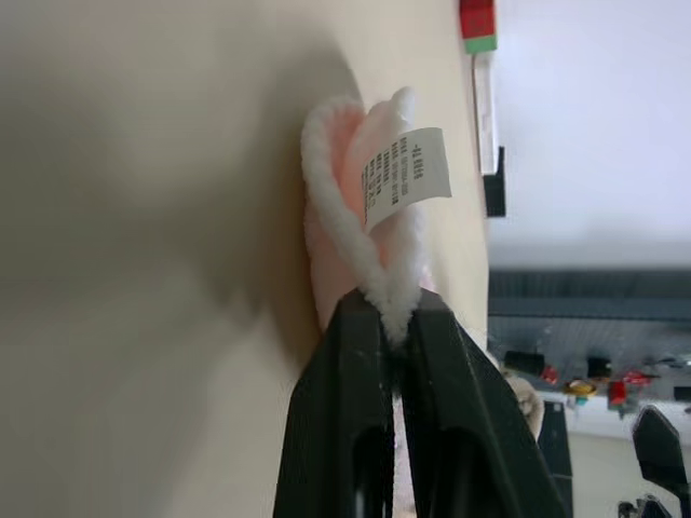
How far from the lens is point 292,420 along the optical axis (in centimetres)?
6.5

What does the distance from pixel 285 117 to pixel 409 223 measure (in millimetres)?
44

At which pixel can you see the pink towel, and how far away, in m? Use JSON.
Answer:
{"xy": [346, 216], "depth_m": 0.093}

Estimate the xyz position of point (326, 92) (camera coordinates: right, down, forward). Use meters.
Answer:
(-0.006, -0.052, 0.131)

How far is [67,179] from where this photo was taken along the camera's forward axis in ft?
0.20

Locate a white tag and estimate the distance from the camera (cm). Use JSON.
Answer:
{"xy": [405, 178], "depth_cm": 9.7}

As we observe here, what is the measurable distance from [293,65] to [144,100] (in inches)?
2.04

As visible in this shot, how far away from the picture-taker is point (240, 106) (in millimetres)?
91

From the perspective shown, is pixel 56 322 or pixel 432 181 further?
pixel 432 181

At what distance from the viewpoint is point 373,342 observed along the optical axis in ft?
0.22

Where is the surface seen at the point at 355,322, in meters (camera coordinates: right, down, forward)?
(0.002, 0.010, 0.071)

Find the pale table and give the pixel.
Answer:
[140,270]

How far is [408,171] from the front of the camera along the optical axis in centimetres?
9.8

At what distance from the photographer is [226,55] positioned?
86 millimetres

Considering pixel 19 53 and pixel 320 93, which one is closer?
pixel 19 53

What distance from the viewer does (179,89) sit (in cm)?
7.5

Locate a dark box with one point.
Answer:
[495, 194]

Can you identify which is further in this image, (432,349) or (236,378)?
(236,378)

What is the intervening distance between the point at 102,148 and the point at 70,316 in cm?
2.6

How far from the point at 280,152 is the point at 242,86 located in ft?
0.06

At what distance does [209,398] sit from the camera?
8.3 cm
